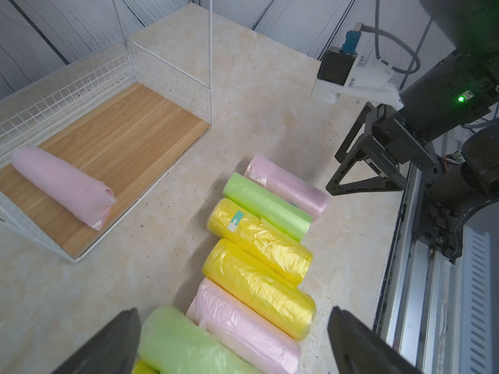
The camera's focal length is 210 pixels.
Which of the pink roll seen at (82, 194) and the green roll seen at (243, 191) is the more distant one from the gripper's fingertips?
the pink roll
Looking at the image, are the gripper's fingertips to the left or to the right of the bottom board seen at (126, 142)?
right
